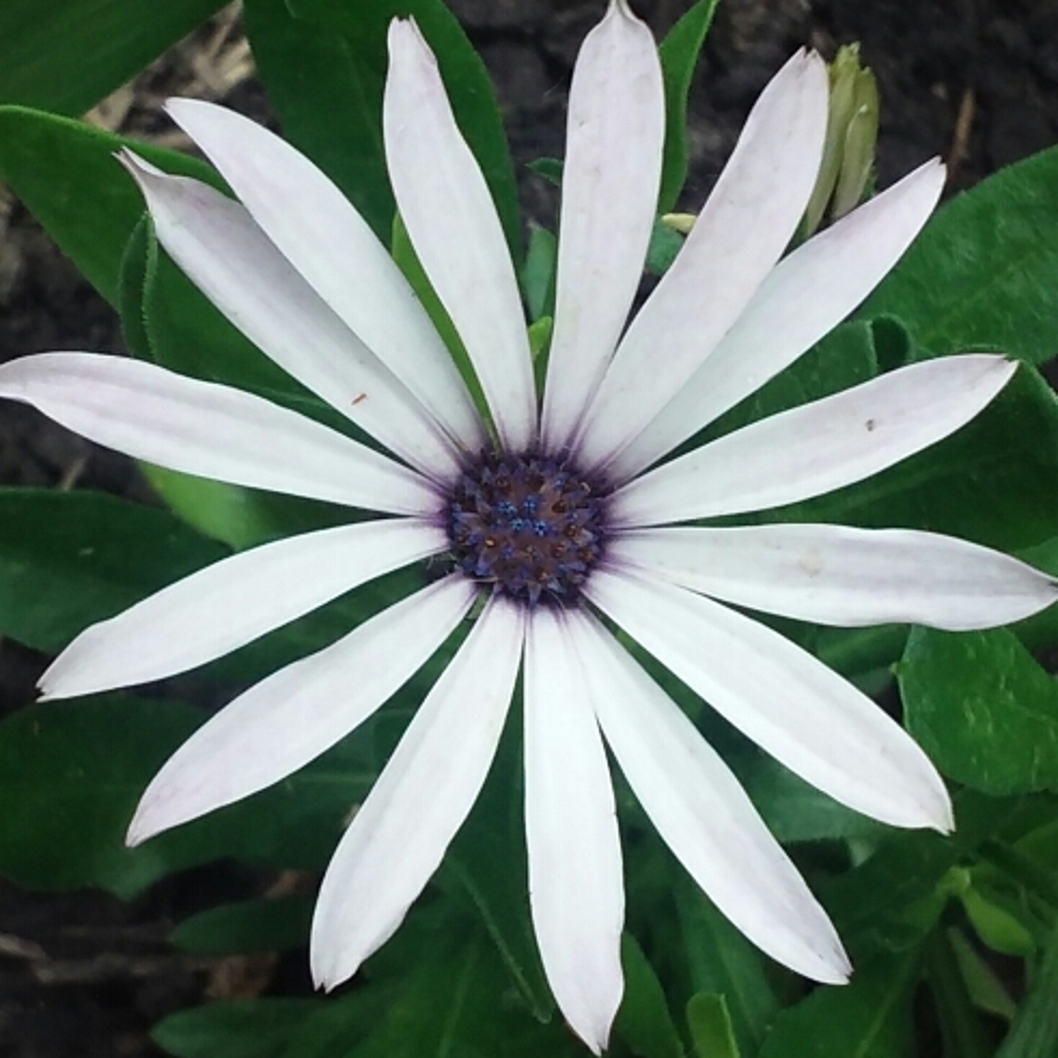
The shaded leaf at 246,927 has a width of 4 millimetres.
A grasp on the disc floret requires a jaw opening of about 11 millimetres.
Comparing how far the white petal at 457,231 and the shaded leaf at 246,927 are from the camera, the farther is the shaded leaf.
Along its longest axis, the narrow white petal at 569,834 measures 28 millimetres.
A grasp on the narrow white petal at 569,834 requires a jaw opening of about 6 millimetres.
